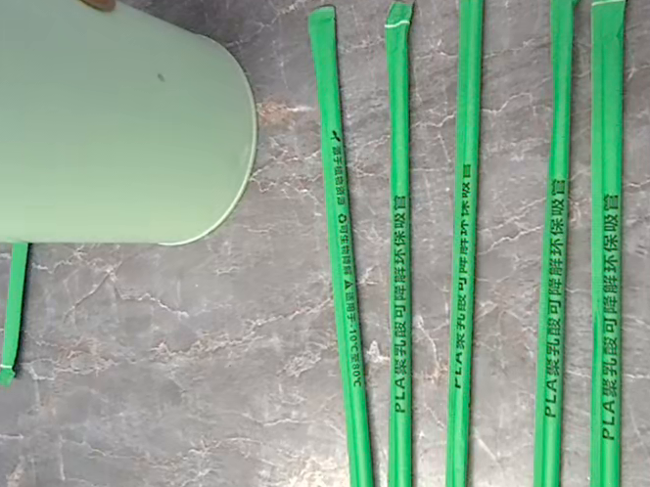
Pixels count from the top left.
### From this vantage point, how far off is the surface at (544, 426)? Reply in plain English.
In this image, the depth of the surface at (544, 426) is roughly 25.9 centimetres.

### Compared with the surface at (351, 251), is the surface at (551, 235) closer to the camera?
yes

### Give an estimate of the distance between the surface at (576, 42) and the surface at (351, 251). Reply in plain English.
distance from the surface at (576, 42) to the surface at (351, 251) is roughly 13.2 centimetres

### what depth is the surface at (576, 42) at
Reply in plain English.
The surface at (576, 42) is at a depth of 25.7 centimetres.

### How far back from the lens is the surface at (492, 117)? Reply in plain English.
In this image, the depth of the surface at (492, 117) is roughly 27.5 centimetres.

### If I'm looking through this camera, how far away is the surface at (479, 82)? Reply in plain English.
From where the picture was taken, the surface at (479, 82) is about 27.8 centimetres away.

